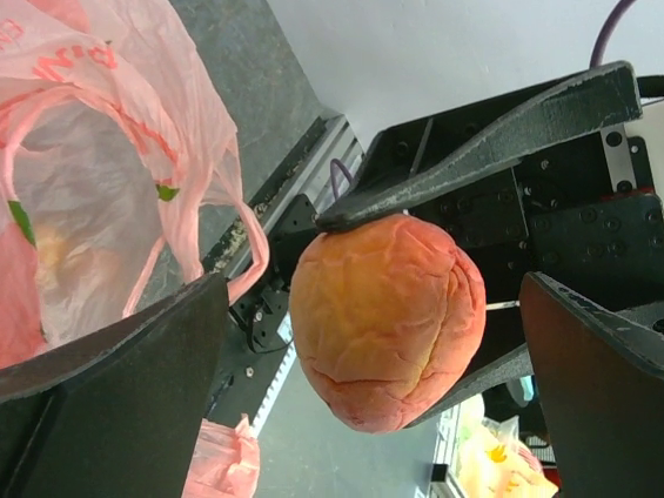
The span of the peach from edge to edge is 6.0 centimeters.
Along the camera's viewing axis, the peach is 14.3 centimeters out.
